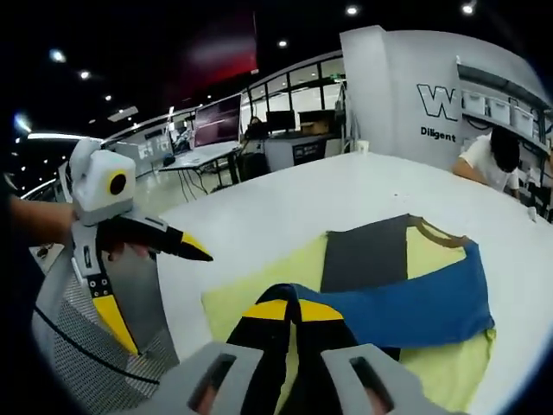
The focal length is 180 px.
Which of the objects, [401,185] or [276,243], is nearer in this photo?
[276,243]

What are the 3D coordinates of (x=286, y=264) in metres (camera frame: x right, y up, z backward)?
(0.001, -0.077, -0.278)

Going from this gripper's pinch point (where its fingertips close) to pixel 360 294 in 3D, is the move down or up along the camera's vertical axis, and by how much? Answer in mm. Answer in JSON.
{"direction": "down", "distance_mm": 47}

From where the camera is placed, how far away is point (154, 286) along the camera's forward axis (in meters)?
0.24

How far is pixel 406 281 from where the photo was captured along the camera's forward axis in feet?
0.68

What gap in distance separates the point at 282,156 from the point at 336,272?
7.390ft

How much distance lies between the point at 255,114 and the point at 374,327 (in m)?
5.84

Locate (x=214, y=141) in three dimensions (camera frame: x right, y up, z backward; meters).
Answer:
(-0.338, 0.350, -0.774)

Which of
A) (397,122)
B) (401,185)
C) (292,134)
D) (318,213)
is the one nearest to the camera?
(318,213)

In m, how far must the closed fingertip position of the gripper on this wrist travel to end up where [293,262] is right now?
0.15

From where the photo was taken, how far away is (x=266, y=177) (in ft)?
2.27

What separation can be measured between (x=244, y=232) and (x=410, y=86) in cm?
279.6

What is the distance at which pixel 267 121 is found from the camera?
270.5 centimetres

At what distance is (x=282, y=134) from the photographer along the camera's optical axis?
2.68m

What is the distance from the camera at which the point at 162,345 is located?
0.15m

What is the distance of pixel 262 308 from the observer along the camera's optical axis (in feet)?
0.30

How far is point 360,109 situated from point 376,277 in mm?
2643

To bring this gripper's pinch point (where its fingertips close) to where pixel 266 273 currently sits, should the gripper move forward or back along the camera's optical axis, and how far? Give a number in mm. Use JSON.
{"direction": "forward", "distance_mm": 135}

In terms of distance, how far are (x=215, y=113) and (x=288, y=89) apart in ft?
13.40

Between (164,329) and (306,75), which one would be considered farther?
(306,75)

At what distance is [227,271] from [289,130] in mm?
3061

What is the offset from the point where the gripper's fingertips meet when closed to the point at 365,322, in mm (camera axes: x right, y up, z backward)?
(79, -67, -38)

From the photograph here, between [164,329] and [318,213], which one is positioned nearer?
[164,329]

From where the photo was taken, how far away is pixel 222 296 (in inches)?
8.92

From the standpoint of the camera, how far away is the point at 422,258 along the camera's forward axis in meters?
0.24

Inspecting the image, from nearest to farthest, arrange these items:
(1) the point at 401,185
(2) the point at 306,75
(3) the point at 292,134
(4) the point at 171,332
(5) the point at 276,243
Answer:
(4) the point at 171,332
(5) the point at 276,243
(1) the point at 401,185
(3) the point at 292,134
(2) the point at 306,75

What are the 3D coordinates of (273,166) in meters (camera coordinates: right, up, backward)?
(-0.172, 0.689, -2.535)
